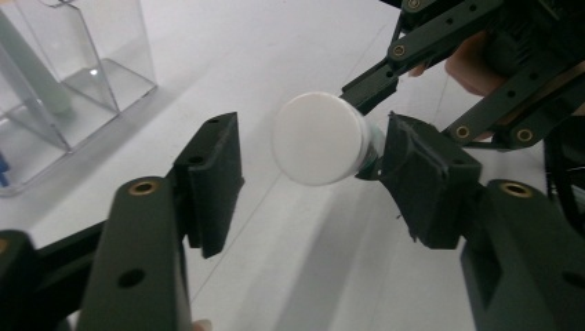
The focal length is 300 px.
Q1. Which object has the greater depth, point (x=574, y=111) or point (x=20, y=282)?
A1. point (x=574, y=111)

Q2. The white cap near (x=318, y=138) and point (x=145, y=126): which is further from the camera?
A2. point (x=145, y=126)

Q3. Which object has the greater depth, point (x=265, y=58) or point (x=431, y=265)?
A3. point (x=265, y=58)

